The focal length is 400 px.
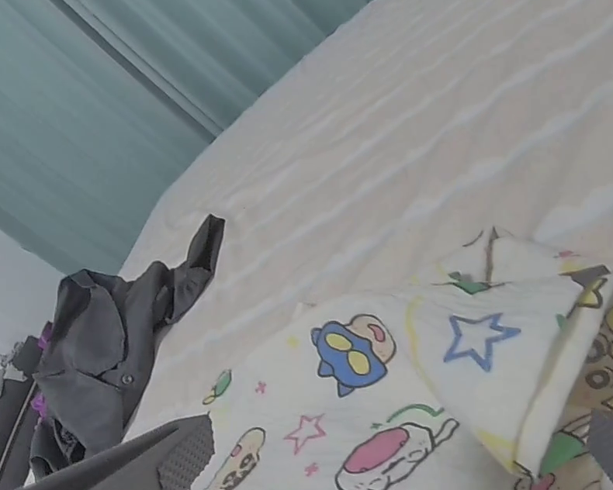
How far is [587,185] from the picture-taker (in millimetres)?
173

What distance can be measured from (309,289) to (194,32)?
1492mm

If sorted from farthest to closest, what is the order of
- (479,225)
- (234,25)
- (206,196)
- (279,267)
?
(234,25) → (206,196) → (279,267) → (479,225)

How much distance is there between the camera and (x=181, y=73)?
1580 millimetres

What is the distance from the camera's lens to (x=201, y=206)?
2.897 ft

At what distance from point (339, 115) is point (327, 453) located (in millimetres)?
463

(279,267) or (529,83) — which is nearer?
(529,83)

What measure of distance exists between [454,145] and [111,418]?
49.5cm

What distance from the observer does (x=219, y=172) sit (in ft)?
3.178

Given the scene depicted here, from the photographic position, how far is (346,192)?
1.240 ft

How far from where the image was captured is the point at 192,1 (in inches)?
54.24

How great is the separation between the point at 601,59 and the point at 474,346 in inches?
9.17

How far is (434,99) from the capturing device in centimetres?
35.8

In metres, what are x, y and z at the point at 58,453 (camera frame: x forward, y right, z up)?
(0.486, -0.346, -0.280)

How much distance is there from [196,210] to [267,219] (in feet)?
1.391

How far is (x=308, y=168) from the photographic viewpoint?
0.496 metres

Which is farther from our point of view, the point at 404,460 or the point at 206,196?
the point at 206,196

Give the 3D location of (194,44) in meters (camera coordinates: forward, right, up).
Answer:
(1.492, -0.467, 0.777)

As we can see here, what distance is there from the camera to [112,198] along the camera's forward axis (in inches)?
81.04

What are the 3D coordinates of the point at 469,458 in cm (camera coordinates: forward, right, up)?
(12.3, 5.4, -7.5)

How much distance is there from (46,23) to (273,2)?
100.8 centimetres

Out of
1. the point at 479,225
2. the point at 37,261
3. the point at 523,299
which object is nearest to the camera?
the point at 523,299

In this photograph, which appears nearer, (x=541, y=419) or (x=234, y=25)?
(x=541, y=419)
